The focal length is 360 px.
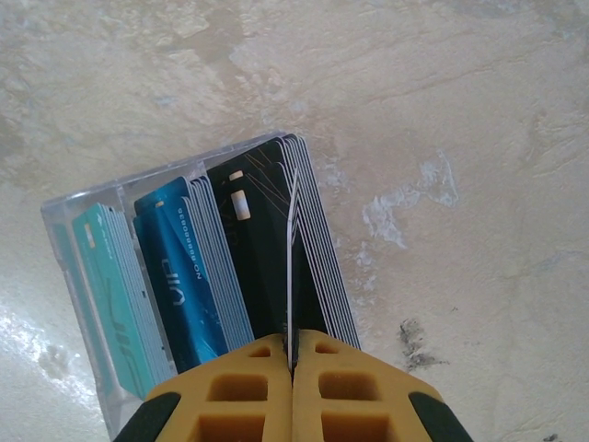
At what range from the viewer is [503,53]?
0.20 meters

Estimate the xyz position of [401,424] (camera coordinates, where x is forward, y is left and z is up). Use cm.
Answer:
(5.5, -1.7, -3.1)

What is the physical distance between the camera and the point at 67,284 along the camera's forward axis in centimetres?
18.6

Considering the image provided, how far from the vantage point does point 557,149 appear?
20.8 centimetres

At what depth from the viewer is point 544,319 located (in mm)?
209

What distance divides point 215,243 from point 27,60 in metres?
0.15

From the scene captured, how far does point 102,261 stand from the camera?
150 mm

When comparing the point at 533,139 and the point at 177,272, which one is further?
the point at 533,139

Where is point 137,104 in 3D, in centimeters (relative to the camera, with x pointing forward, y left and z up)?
(18.7, 8.0, 5.9)

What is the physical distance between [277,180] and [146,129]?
0.333 ft

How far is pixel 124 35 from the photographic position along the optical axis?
7.33 inches

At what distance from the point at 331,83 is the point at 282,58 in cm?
2.9

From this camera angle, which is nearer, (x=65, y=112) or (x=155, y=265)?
(x=155, y=265)

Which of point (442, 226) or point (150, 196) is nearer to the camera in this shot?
point (150, 196)

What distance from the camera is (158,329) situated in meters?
0.14

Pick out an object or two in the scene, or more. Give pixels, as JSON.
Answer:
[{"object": "clear box", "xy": [78, 207]}]

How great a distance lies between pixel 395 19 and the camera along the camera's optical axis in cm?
19.8

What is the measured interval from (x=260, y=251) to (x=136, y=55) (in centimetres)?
13.1
